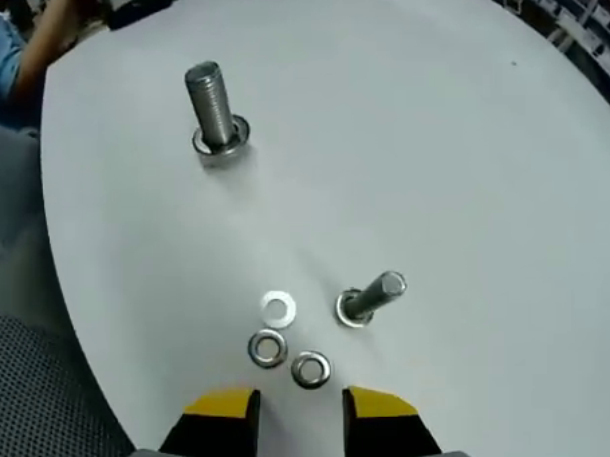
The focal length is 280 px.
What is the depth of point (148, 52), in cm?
22.6
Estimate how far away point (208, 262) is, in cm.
15.1
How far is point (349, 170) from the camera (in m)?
0.17
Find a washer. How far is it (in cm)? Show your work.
Location: (309, 357)
Edges: (291, 370), (330, 370)
Apparent span = 330 - 291 = 39 px
Real span ~ 1.9 cm
Distance = focal length * real span / apparent span = 280 * 1.9 / 39 = 13.6 cm
